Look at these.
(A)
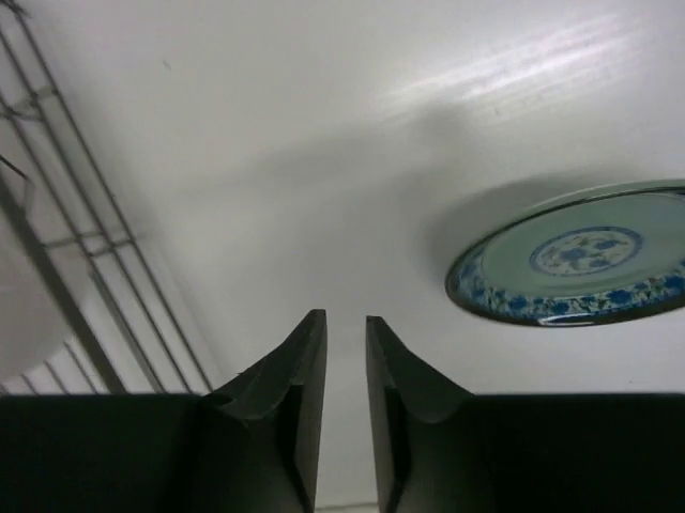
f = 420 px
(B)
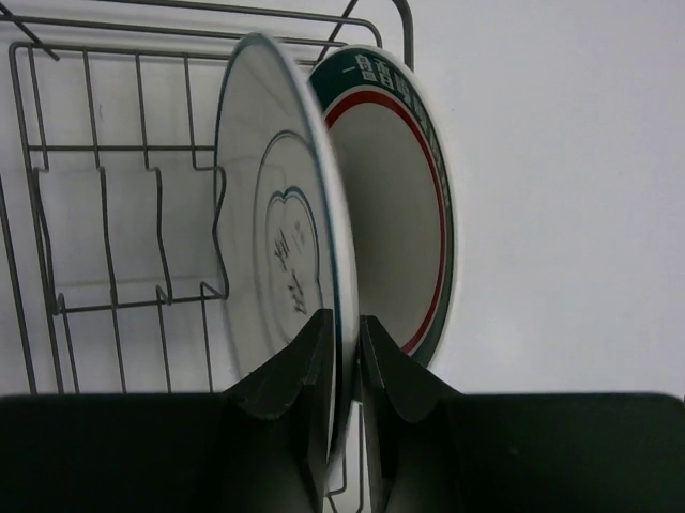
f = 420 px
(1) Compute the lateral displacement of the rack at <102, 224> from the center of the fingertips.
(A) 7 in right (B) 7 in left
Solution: (B)
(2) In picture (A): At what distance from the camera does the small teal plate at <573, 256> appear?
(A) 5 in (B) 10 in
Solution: (B)
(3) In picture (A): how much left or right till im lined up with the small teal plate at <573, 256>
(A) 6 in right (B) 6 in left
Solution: (A)
